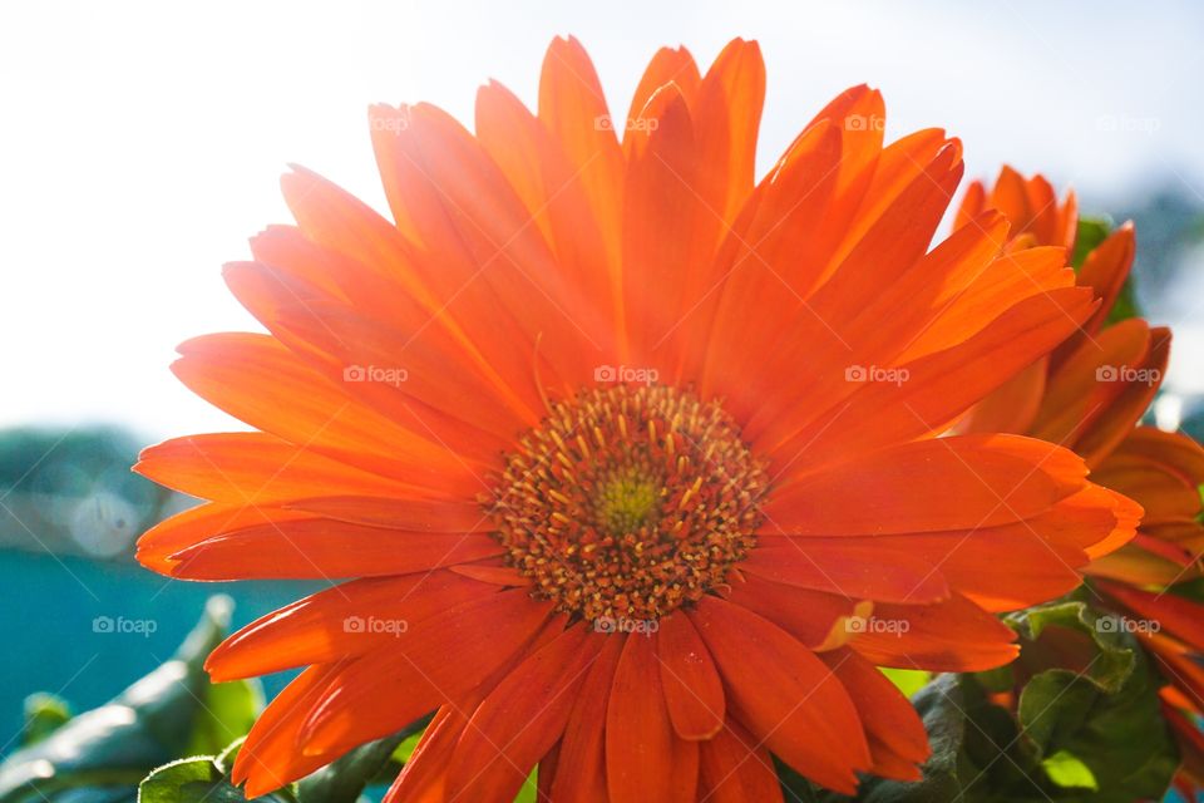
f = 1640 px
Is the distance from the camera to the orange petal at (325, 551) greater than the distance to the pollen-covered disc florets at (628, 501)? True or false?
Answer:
false
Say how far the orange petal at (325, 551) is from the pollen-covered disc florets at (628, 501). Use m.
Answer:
0.035 metres
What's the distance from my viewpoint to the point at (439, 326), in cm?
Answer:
It's roughly 15.1 centimetres from the lens.
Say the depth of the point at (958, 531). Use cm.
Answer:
Roughly 13.3 centimetres from the viewpoint.
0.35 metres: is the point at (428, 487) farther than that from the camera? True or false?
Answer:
false
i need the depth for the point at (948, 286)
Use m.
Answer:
The depth is 0.137 metres.
